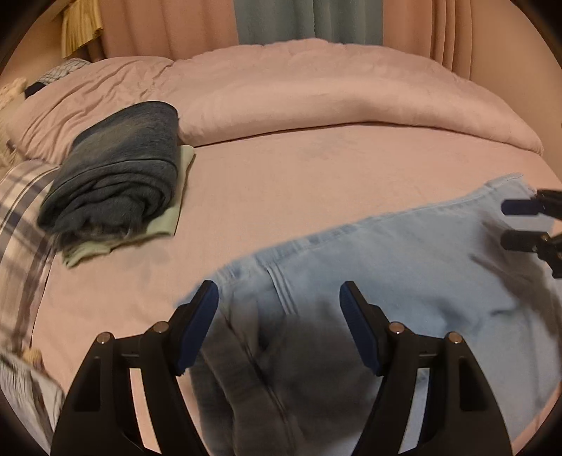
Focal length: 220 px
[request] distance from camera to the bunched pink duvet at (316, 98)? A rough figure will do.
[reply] Approx. 30 cm
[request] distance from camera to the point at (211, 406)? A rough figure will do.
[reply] Approx. 11 cm
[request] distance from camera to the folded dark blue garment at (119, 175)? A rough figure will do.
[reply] Approx. 17 cm
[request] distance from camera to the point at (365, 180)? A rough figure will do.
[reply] Approx. 25 cm
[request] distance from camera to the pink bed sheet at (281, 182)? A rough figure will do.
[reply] Approx. 26 cm
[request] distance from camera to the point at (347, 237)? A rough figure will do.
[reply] Approx. 19 cm
